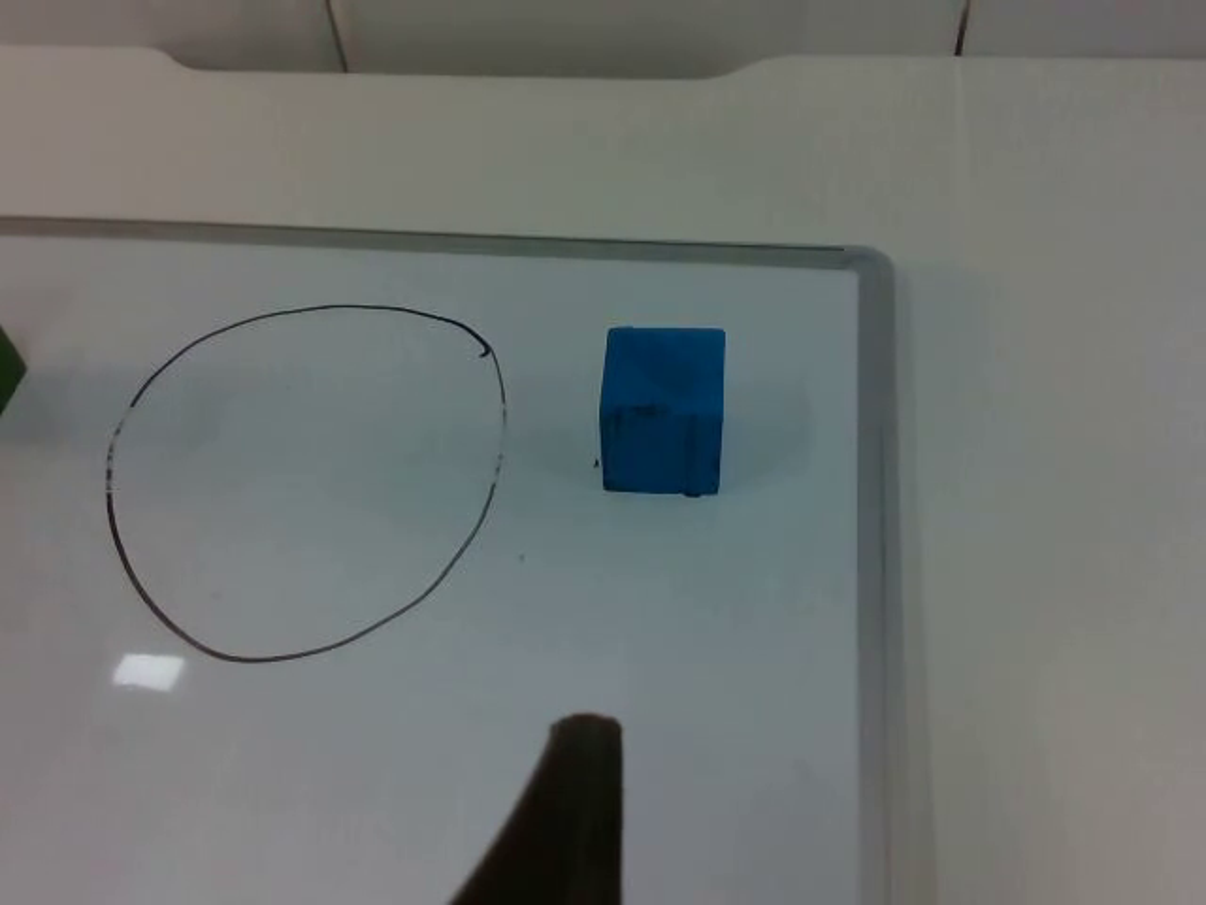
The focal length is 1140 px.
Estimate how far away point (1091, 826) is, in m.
0.375
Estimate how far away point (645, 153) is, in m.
0.640
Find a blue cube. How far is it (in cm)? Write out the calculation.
Pixel: (660, 410)
Edges: (659, 492), (663, 328)
Span in pixels = √((663 − 659)² + (492 − 328)²) = 164 px
True span ≈ 6.7 cm
Depth = focal length × true span ÷ span in pixels = 1140 × 6.7 ÷ 164 = 46.6 cm
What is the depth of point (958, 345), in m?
0.523
